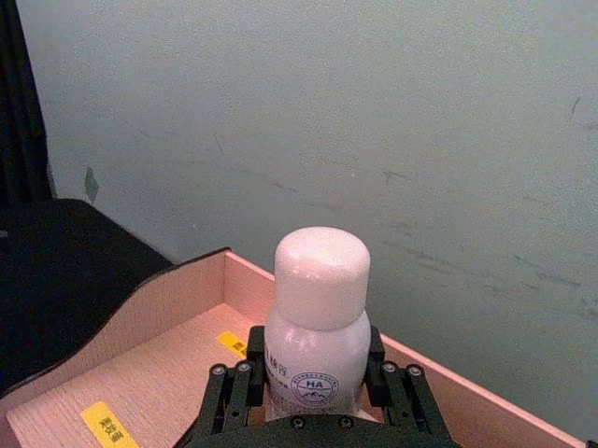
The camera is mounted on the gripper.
the spot at pixel (15,214) distance from viewpoint: 66.7 cm
camera proximity the spot at pixel (35,379) vs the spot at pixel (203,112): the spot at pixel (35,379)
extra camera distance the spot at pixel (19,318) compared to the spot at pixel (37,419): 19.9 cm
the spot at pixel (520,258) z-depth: 25.2 cm
the spot at pixel (163,326) z distance from camera: 29.8 cm
Distance (the spot at pixel (520,258), the spot at pixel (19,318)): 51.1 cm
